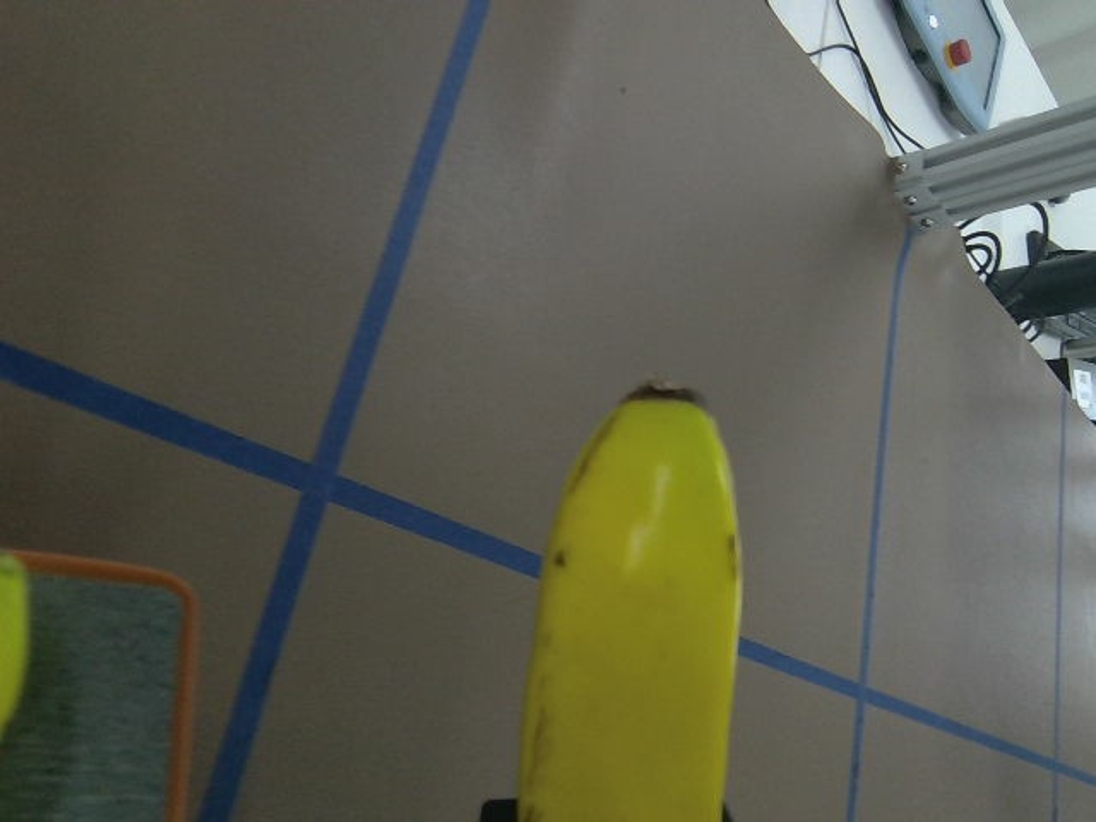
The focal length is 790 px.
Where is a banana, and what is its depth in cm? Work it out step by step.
Pixel: (629, 692)
Endpoints: (540, 598), (738, 615)
Span in the image = √((738 - 540)² + (615 - 598)²) = 199 px
Physical span ≈ 3.3 cm
Distance from the camera = focal length · physical span / span in the image = 790 · 3.3 / 199 = 13.1 cm
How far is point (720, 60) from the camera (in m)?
0.473
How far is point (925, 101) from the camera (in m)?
0.960
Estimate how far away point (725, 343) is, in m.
0.452
